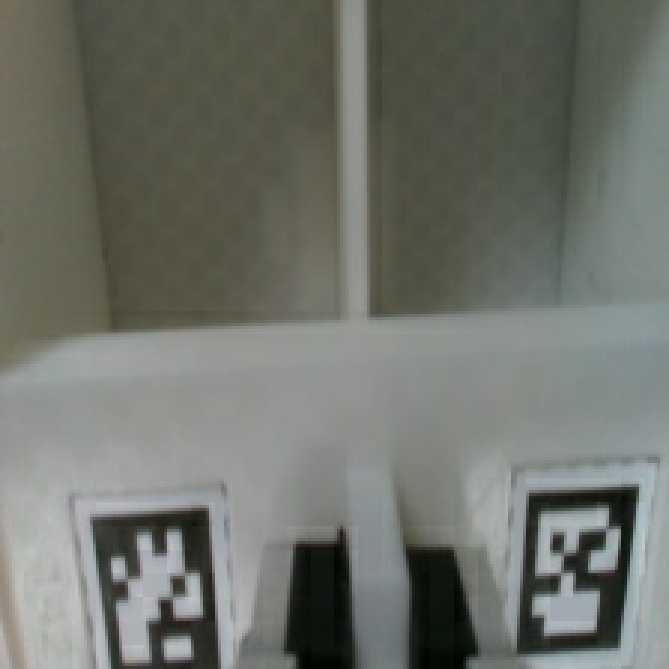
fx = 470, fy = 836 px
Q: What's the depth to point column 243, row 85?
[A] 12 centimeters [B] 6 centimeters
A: A
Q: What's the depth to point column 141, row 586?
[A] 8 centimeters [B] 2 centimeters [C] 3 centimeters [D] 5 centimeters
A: A
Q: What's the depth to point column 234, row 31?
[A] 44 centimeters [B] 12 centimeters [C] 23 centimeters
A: B
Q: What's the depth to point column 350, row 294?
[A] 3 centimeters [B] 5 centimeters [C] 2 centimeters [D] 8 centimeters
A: D
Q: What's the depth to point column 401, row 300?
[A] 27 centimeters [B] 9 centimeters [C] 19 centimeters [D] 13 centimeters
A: D
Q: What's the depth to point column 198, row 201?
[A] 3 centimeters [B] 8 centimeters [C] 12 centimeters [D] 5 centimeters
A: C
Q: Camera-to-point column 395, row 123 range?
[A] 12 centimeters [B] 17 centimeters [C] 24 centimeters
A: A
